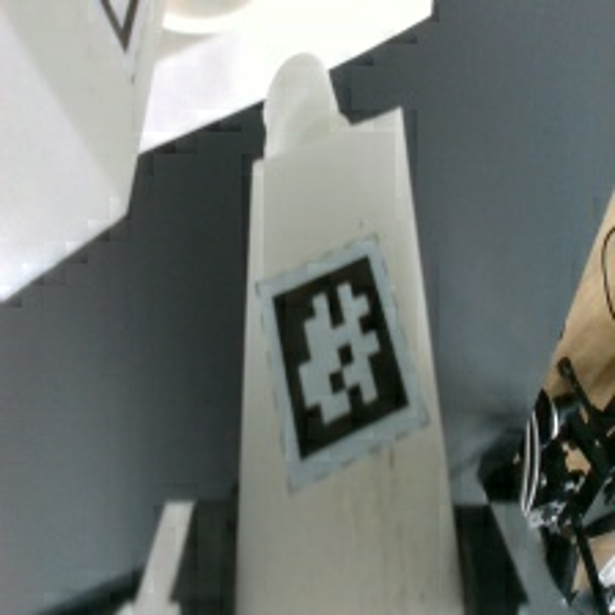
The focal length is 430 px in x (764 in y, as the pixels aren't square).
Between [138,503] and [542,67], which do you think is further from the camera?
[138,503]

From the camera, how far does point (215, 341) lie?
0.286m

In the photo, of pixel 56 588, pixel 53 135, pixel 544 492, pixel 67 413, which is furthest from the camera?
pixel 544 492

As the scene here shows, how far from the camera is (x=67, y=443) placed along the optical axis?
306 millimetres

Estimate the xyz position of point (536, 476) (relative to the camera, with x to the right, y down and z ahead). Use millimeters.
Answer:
(254, 111, 493)

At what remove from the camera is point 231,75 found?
161mm

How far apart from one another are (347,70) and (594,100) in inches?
6.12

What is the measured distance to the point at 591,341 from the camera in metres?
2.200

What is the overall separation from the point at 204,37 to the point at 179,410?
19.9 cm

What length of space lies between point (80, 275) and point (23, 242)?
0.499ft

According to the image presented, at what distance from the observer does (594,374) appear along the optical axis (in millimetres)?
2284

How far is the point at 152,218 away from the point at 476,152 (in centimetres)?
18.2

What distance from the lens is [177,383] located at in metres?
0.299

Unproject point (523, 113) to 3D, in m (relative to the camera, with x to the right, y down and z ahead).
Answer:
(0.120, -0.060, 0.247)

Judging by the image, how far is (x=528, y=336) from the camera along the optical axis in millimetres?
377

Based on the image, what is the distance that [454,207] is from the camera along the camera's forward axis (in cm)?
27.3

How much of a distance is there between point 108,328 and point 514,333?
31.2 cm

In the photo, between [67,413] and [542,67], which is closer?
[542,67]

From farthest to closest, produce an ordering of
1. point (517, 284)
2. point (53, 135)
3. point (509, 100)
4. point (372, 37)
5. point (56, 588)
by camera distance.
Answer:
point (56, 588), point (517, 284), point (509, 100), point (372, 37), point (53, 135)

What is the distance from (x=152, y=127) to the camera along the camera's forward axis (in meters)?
0.163

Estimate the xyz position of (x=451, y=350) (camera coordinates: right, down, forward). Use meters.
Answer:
(0.116, 0.022, 0.360)

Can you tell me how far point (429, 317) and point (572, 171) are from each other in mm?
107

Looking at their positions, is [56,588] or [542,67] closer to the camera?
[542,67]
